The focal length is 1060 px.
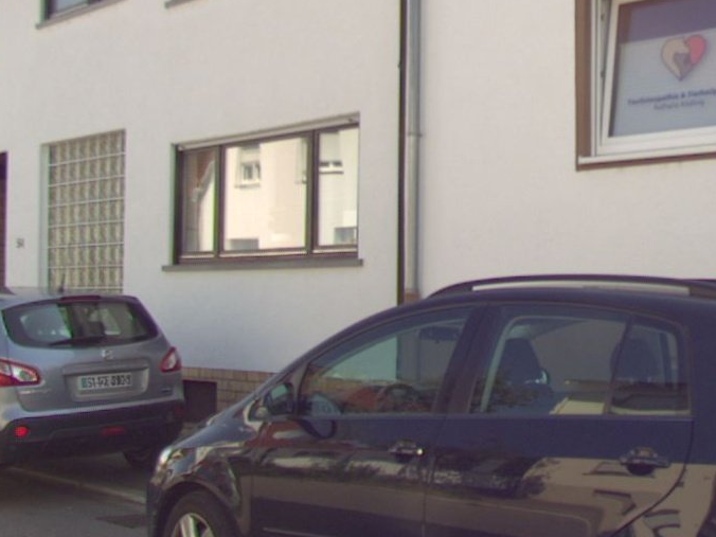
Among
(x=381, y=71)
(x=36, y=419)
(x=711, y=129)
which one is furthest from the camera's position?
(x=381, y=71)

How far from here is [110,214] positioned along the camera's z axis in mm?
13034

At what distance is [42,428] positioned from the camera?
8188 millimetres

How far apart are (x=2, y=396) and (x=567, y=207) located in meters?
4.29

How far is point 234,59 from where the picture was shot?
10.9 meters

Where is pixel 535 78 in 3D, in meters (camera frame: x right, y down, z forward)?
(1.29, -1.34, 7.59)

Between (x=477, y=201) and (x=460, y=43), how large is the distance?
1.21 metres

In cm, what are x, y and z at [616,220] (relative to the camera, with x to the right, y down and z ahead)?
(176, -32, 702)

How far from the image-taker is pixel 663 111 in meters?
7.04

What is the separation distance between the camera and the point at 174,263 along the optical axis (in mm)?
11701

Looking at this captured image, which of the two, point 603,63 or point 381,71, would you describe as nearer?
point 603,63

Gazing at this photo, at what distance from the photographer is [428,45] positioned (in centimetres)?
841

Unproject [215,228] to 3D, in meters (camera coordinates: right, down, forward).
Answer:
(-1.42, -0.41, 11.30)

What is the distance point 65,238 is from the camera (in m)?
13.7

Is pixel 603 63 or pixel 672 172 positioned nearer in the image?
pixel 672 172

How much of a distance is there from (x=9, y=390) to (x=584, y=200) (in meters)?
4.37

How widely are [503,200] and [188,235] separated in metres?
5.05

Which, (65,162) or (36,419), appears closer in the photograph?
(36,419)

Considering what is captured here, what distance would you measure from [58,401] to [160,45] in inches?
193

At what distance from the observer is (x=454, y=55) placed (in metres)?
8.21

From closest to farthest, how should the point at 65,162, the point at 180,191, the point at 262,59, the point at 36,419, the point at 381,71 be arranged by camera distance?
the point at 36,419 < the point at 381,71 < the point at 262,59 < the point at 180,191 < the point at 65,162

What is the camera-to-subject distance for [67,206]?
13.8 m

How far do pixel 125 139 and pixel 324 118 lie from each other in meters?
3.39
